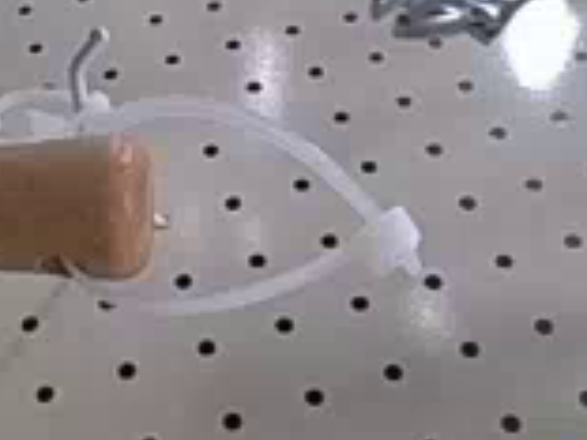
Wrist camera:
Depth reading at the surface at (566, 362) in metres? No need to be exact. Tell me briefly.

I'd say 0.29 m.

Which is closer to where the photo was taken from, the surface at (329, 133) or the surface at (163, 295)? Tell me briefly.

The surface at (163, 295) is closer to the camera.

Is the surface at (577, 430) nearer to the point the photo was taken from than the surface at (223, 144)? True or false?

True.

Measure how much further back the surface at (182, 58) is relative to the surface at (577, 438). Use metres. No need to be exact. Tell me briefly.

The gap is 0.10 m.

Give me the direct distance from the surface at (163, 295) to the surface at (182, 58). Use metres. No need to be exact. Tell me briefly.

About 0.13 m apart.

